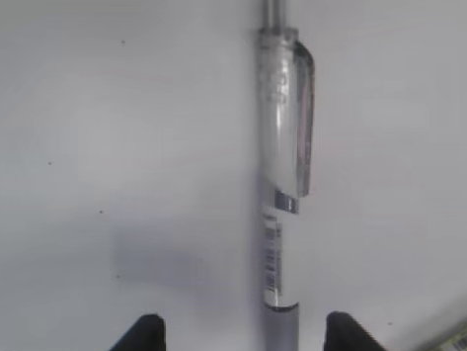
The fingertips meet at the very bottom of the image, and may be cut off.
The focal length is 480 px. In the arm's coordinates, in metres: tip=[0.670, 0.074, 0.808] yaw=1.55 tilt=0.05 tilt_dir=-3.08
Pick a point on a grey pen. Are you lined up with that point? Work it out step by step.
Grey pen: at (285, 63)
Where the gripper would land: (244, 278)
Gap right in the picture ≈ 0.011 m
Gap up in the picture ≈ 0.067 m
Picture right, in the arm's axes = (cos(yaw), sin(yaw)) = (cos(1.55), sin(1.55)) = (0.021, 1.000)
Picture up, in the arm's axes = (-sin(yaw), cos(yaw)) = (-1.000, 0.021)
Move = gap right × picture right + gap up × picture up = 0.011 × (0.021, 1.000) + 0.067 × (-1.000, 0.021) = (-0.067, 0.012) m
Goal = tip + move = (0.670, 0.074) + (-0.067, 0.012) = (0.603, 0.086) m
Distance to move = √((-0.067)² + 0.012²) = 0.068 m
Lined up (within 0.02 m)? 0.068 ≥ 0.02, so no
